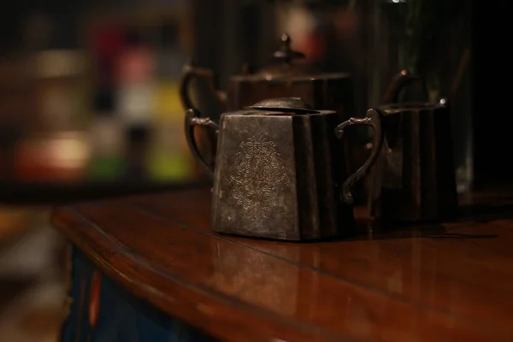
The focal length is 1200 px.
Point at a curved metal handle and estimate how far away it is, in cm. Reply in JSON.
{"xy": [374, 154], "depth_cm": 109.4}
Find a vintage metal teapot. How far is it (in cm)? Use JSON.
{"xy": [282, 169], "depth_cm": 110.0}
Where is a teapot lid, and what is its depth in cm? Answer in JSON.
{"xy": [281, 62], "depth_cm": 135.6}
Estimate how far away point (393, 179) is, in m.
1.180
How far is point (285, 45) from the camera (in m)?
1.299
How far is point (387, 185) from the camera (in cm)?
118.4
